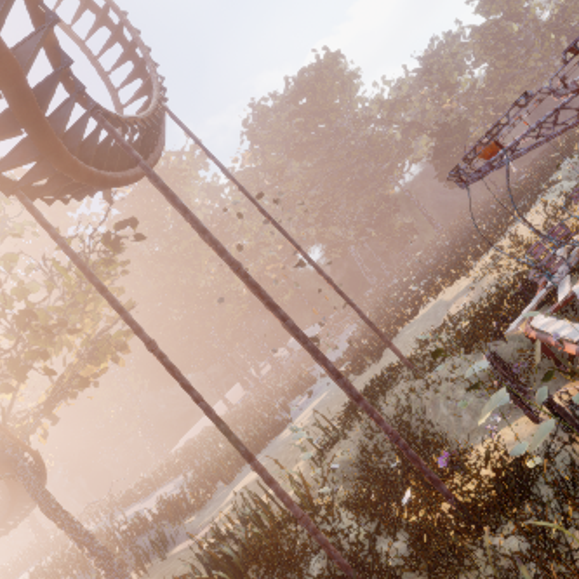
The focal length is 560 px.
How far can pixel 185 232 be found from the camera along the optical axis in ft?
250

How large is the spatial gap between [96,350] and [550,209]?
20245 mm

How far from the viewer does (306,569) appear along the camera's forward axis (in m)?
10.8

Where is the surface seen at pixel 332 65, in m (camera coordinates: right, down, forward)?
(5.14, -26.82, 64.75)

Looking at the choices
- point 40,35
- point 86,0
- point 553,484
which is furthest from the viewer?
point 86,0

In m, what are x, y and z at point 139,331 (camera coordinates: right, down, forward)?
(-2.70, 0.72, 10.04)

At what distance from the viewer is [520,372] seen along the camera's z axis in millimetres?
12806

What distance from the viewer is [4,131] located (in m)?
7.75

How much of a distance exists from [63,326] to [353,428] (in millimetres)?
11312

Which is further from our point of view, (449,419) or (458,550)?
(449,419)

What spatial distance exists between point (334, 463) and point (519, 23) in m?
62.6

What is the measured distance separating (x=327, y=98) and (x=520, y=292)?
184 ft

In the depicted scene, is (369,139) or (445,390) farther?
(369,139)

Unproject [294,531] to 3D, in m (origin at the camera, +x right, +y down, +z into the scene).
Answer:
(0.10, 4.87, 11.61)

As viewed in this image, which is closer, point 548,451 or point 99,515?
point 548,451

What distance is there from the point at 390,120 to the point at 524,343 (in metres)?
51.6

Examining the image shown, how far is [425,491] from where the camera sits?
11.9 m

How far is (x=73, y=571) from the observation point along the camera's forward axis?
32105 millimetres

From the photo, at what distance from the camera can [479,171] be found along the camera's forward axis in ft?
31.2

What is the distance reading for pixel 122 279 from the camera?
67361 millimetres

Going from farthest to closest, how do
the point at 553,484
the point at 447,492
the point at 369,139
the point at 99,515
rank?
1. the point at 369,139
2. the point at 99,515
3. the point at 447,492
4. the point at 553,484

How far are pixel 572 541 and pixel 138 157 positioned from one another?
8803mm

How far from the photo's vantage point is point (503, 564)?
7.54 metres
